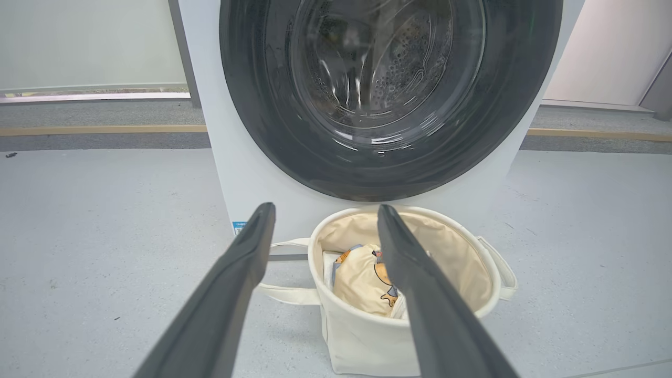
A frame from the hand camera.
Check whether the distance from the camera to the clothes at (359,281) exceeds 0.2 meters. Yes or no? Yes
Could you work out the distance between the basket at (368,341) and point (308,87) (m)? About 0.412 meters.
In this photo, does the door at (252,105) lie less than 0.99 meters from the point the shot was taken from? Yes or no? Yes
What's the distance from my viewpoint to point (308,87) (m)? About 0.446 meters from the camera.
